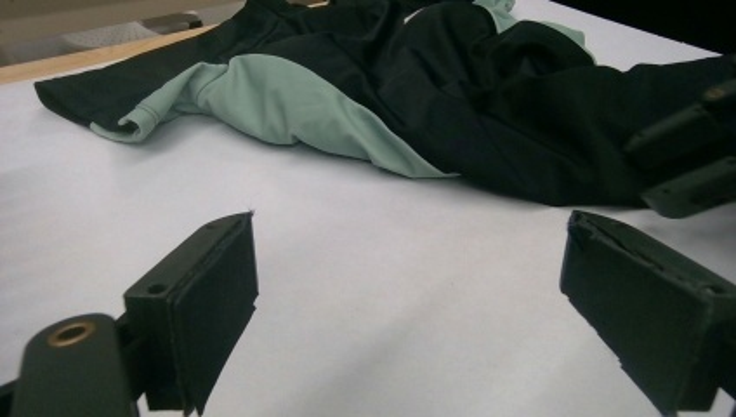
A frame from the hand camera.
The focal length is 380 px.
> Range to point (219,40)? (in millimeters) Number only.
353
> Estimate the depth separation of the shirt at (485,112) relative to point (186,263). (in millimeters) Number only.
167
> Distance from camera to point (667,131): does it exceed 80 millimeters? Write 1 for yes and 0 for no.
1
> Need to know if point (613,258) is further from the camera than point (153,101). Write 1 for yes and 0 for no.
0
